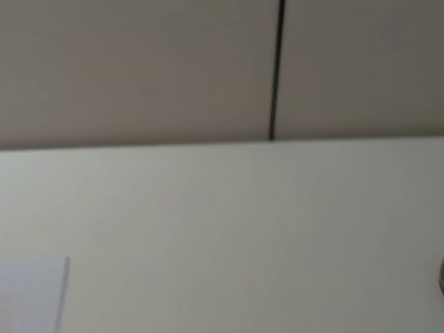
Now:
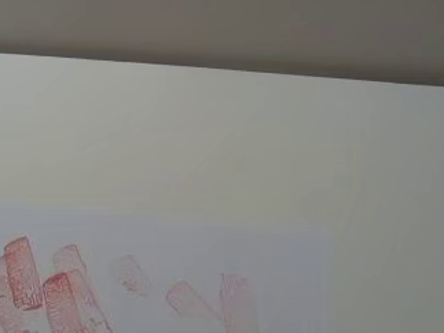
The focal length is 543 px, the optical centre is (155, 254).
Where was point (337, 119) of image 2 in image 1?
[85, 179]
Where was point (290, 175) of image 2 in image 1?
[47, 221]
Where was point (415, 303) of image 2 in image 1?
[122, 292]
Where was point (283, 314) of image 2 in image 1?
[32, 313]
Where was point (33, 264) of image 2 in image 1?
out of view
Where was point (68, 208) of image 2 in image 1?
out of view
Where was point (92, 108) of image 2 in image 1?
out of view
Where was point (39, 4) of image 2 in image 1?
out of view
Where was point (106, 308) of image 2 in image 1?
out of view
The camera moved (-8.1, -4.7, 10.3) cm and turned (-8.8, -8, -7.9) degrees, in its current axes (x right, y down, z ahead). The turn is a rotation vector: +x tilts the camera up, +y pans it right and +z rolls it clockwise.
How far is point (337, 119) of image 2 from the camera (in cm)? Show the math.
Same point in image 1: (85, 179)
Lens distortion: small
With the camera's turn undone = (85, 179) rotated by (8.8, 8, 7.9) degrees = (177, 88)
Parallax in x = 177 − 337 = -160 px
Pixels from centre = 177 − 155 = 22 px
Depth = (focal length × move right − pixels from centre × move ahead) ÷ parallax = (543 × (-8.1) − 22 × 10.3) ÷ (-160) = (-4398.3 − 226.6) ÷ (-160) = -4624.9 ÷ (-160) = 28.9 cm
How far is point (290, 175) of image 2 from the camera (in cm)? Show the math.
Same point in image 1: (47, 221)
Lens distortion: small
With the camera's turn undone = (47, 221) rotated by (8.8, 8, 7.9) degrees = (134, 128)
Parallax in x = 134 − 290 = -156 px
Pixels from centre = 134 − 155 = -21 px
Depth = (focal length × move right − pixels from centre × move ahead) ÷ parallax = (543 × (-8.1) − (-21) × 10.3) ÷ (-156) = (-4398.3 − (-216.3)) ÷ (-156) = -4182 ÷ (-156) = 26.8 cm
